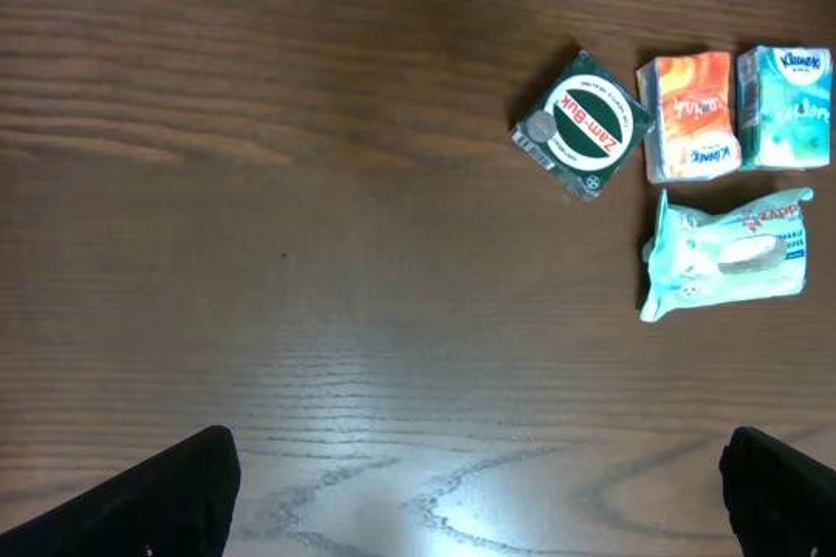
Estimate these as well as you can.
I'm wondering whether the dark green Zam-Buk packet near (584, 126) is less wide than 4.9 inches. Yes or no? Yes.
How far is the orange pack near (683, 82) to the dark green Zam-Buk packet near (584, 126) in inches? ~2.6 inches.
